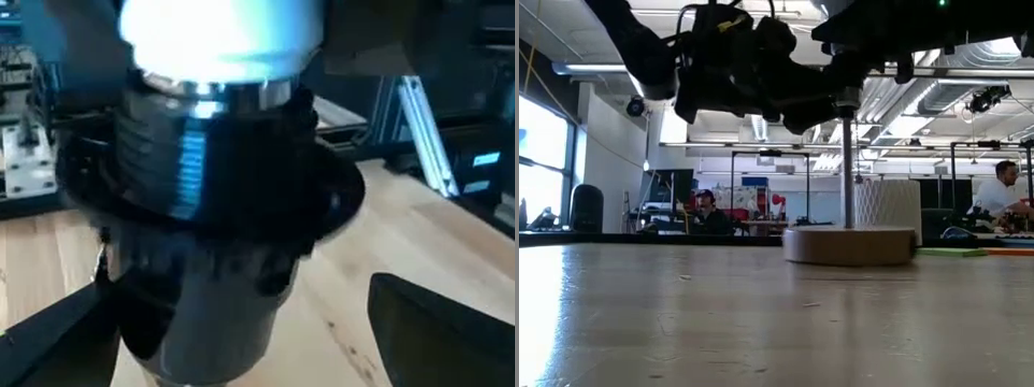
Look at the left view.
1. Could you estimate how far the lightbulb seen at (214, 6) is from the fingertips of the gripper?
About 65 mm.
